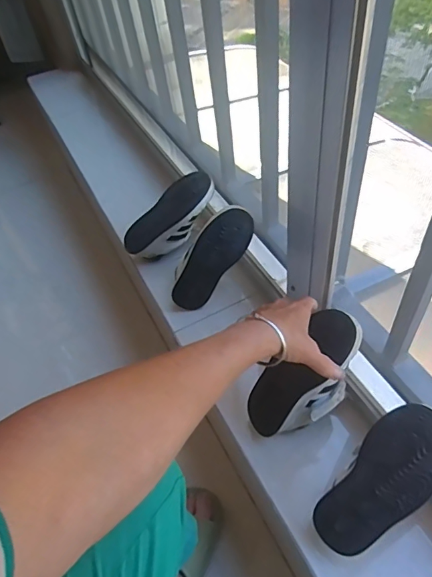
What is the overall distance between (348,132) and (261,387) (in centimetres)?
33.3

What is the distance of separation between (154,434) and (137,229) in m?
0.552

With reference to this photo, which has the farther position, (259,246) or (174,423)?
(259,246)

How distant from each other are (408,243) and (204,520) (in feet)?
3.705

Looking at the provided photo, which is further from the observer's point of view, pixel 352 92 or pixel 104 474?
pixel 352 92

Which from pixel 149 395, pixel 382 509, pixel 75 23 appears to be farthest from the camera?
pixel 75 23

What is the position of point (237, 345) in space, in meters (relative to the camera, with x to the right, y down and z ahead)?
(0.018, 0.048, 0.376)

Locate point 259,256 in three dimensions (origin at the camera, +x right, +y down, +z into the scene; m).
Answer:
(0.073, -0.053, 0.738)

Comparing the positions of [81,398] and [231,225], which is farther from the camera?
[231,225]

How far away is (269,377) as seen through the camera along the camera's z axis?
56.6cm

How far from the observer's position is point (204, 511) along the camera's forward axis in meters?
0.686

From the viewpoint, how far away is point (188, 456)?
910 mm

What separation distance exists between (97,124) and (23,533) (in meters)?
1.290

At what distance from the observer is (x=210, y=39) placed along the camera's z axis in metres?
0.576

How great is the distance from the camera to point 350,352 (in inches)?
19.72

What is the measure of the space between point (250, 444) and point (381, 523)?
0.603ft

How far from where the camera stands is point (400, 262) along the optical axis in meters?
1.394

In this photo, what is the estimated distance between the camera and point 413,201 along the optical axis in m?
1.615

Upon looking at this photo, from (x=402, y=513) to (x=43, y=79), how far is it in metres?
1.402

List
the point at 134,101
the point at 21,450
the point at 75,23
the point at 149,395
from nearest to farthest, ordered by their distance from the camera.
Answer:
the point at 21,450, the point at 149,395, the point at 134,101, the point at 75,23

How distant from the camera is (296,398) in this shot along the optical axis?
53.5 cm

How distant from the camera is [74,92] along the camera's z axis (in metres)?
1.341

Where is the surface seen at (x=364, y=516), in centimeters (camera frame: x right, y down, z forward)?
(15.3, 23.4, 45.5)
